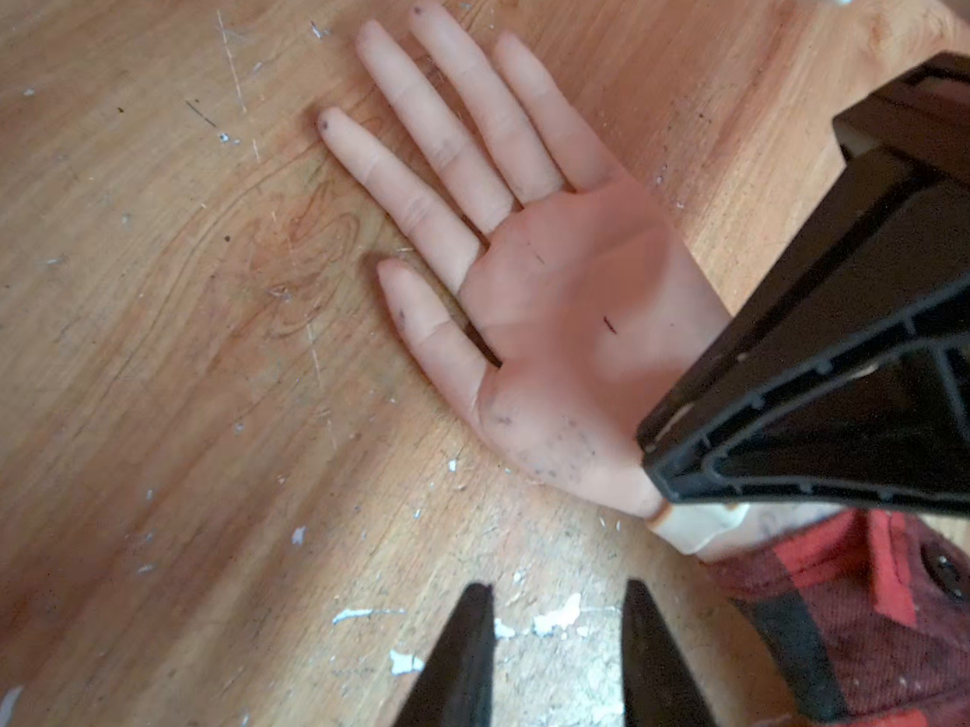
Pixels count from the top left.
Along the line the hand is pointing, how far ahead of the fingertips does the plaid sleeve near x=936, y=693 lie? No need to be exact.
roughly 2 cm
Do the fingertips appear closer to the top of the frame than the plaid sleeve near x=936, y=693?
yes
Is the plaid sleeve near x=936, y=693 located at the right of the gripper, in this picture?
yes
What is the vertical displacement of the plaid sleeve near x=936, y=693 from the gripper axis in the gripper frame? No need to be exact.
6 cm down
